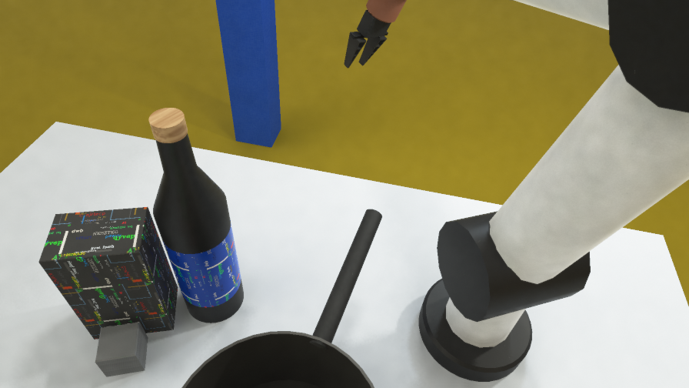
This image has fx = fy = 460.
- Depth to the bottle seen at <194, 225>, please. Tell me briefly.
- Roughly 18.2 inches.
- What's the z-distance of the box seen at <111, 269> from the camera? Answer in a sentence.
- I'd estimate 18.9 inches.
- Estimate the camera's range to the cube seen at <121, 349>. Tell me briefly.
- Somewhere near 20.6 inches.
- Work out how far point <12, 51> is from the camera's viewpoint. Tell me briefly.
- Approximately 85.3 inches.
